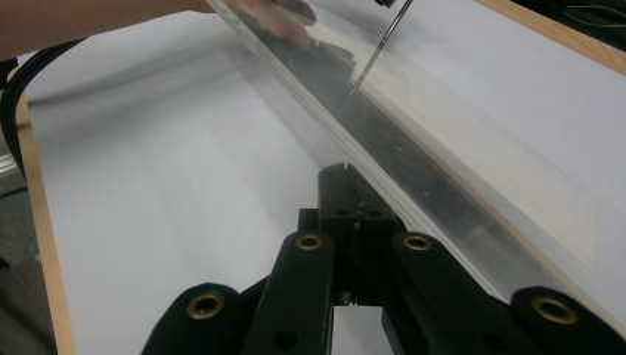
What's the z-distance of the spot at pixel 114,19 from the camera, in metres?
0.26
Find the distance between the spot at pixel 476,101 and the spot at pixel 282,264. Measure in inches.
11
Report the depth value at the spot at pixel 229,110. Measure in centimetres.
29
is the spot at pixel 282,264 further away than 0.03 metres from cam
yes
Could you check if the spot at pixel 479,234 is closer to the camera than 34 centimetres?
yes
